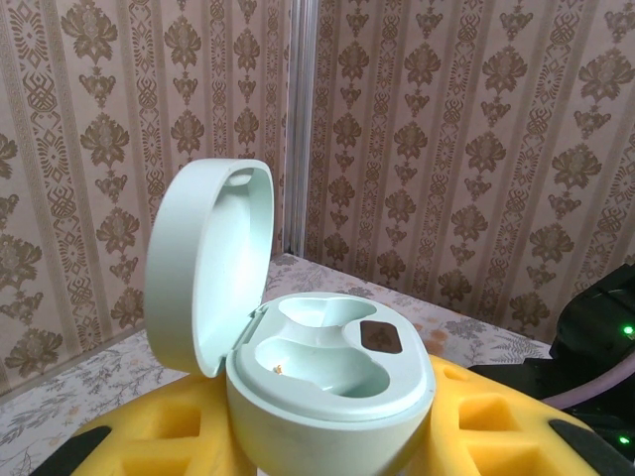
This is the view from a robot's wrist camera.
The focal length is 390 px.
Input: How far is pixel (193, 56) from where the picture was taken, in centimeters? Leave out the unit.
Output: 61.4
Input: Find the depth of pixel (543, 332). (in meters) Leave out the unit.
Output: 0.716
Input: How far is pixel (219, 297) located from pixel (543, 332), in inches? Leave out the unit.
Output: 30.8
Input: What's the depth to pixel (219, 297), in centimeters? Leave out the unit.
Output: 8.9
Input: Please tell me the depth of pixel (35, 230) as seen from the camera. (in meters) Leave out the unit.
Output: 0.488
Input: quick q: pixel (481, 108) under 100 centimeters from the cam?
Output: Yes
